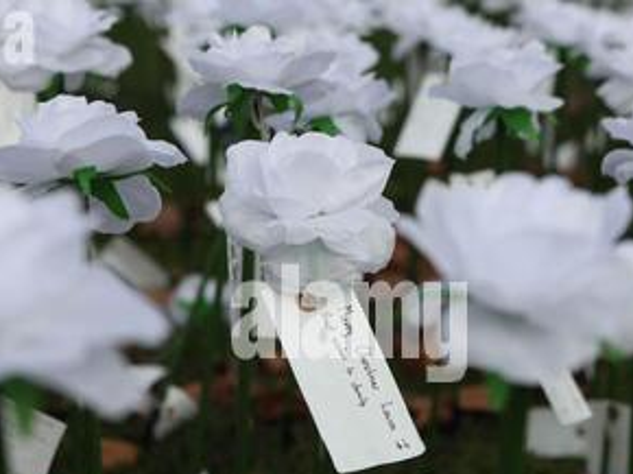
sensor-to-artificial white rose at <544, 274> distance - 90 cm.
depth of the white paper tag at <343, 381> - 116 cm.
point <14, 29> depth value - 153 cm.
lens-to-point <337, 431> distance - 115 cm.
point <431, 228> camera depth - 94 cm.
